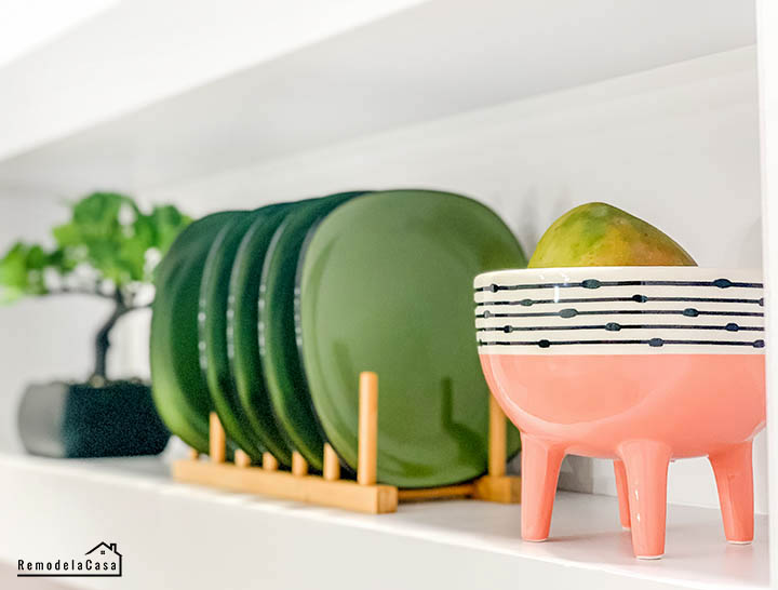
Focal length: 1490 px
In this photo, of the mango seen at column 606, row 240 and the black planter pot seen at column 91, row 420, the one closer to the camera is the mango.
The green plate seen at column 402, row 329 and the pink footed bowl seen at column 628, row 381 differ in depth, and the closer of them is the pink footed bowl.
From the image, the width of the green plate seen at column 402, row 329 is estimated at twenty-one centimetres.
